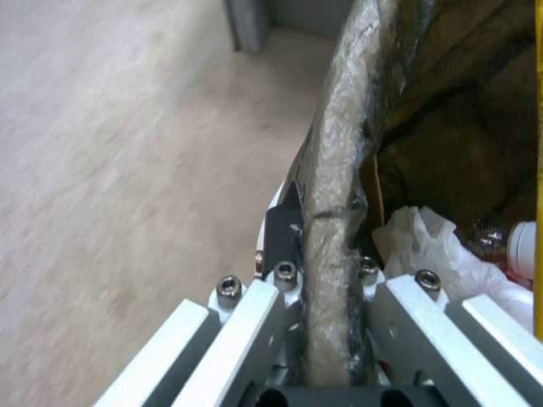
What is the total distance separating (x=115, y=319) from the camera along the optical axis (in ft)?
1.448

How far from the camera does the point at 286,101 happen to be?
597mm

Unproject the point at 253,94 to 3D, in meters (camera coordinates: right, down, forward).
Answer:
(-0.038, -0.187, 0.616)

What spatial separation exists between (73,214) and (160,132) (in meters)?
0.206

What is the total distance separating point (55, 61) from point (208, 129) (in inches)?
20.74

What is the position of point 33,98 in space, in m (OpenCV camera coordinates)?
(-0.599, -0.205, 0.691)

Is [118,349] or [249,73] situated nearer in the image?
[118,349]

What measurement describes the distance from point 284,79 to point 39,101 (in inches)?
24.16

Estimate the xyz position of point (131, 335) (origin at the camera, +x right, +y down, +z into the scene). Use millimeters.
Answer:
(-216, 152, 428)

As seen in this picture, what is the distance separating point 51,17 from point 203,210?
0.835 metres

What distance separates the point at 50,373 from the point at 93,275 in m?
0.121

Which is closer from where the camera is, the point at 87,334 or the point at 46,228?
the point at 87,334

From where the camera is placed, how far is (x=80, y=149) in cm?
59.8

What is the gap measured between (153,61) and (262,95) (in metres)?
0.316

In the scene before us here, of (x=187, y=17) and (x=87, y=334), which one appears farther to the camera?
(x=187, y=17)

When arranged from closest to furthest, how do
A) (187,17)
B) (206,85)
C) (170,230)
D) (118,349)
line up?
(118,349)
(170,230)
(206,85)
(187,17)

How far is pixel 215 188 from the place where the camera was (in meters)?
0.522

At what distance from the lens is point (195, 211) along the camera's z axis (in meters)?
0.506

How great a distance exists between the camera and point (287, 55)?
0.661 meters

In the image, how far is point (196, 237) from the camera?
48.4 centimetres

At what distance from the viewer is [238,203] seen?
0.502m

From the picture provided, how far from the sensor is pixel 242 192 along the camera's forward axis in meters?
0.511

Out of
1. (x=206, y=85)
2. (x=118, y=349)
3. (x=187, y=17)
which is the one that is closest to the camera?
(x=118, y=349)
